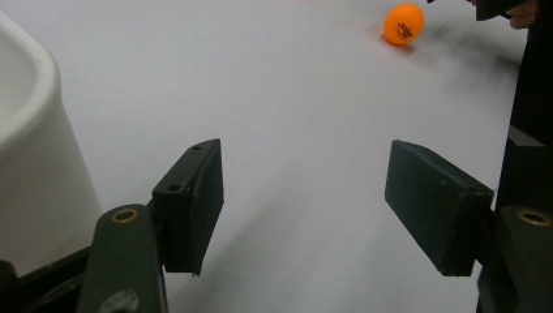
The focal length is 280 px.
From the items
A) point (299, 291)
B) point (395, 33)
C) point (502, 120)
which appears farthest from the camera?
point (395, 33)

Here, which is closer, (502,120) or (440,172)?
(440,172)

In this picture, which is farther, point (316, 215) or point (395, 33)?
point (395, 33)

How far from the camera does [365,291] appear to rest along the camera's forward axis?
5.30 inches

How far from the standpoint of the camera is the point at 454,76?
29.1 centimetres

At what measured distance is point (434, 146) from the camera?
0.214 meters

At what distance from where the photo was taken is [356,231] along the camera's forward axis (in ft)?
0.505

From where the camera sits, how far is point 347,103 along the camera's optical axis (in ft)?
0.737

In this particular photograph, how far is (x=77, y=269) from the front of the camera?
0.202 ft

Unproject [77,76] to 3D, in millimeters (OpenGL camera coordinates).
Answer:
(-129, 52, -183)

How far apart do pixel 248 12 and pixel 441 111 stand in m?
0.207

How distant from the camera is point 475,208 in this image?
0.069 meters

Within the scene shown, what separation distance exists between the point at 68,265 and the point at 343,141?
168 mm

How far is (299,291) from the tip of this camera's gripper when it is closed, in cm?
5.8

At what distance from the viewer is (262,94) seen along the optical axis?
0.688 ft

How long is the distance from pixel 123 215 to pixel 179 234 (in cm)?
1.4

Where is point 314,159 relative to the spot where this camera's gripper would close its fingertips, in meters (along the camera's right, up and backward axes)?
(0.015, 0.004, -0.068)

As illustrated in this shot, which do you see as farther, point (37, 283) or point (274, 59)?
point (274, 59)

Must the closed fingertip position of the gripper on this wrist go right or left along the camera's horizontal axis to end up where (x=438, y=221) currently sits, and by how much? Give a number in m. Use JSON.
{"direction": "right", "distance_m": 0.034}

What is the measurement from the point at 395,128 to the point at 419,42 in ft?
0.556

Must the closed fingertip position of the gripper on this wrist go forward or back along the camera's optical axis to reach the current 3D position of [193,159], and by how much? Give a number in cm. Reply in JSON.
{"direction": "back", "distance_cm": 2.7}

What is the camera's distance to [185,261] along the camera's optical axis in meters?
0.073

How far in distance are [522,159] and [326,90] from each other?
0.197 m

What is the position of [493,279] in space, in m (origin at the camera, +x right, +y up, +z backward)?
(0.049, -0.028, -0.063)

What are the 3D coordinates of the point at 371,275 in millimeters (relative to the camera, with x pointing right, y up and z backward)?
(48, -60, -140)

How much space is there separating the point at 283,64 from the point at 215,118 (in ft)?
0.292

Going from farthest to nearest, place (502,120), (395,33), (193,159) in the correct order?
(395,33)
(502,120)
(193,159)
